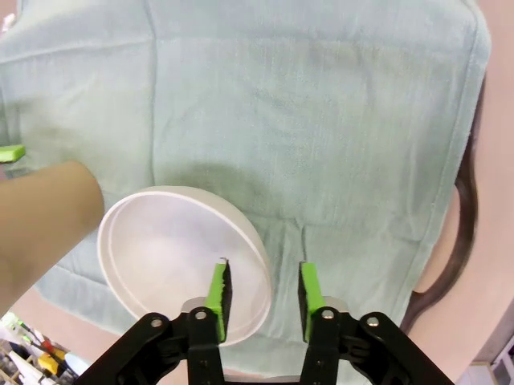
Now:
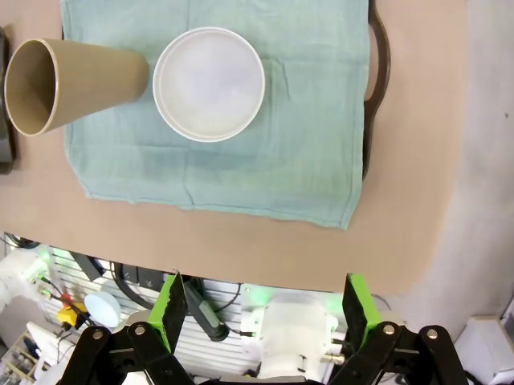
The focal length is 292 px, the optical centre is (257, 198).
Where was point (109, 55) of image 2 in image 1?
[27, 217]
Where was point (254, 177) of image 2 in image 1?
[246, 355]
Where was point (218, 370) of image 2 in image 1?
out of view
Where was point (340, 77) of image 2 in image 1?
[387, 256]
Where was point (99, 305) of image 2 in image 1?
[79, 364]
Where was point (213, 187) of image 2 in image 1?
hidden
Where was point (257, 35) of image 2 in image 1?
[266, 179]
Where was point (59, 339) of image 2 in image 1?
[41, 374]
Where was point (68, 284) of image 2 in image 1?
hidden
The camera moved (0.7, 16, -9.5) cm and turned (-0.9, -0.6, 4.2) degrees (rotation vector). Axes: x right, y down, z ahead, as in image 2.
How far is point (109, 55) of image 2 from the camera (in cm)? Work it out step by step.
In image 1: (27, 217)
Lens distortion: too large to triangulate
Depth by eye ~ 23.5 cm
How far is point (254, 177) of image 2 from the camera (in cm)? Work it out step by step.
In image 1: (246, 355)
Lens distortion: too large to triangulate
Depth by eye ~ 32.9 cm
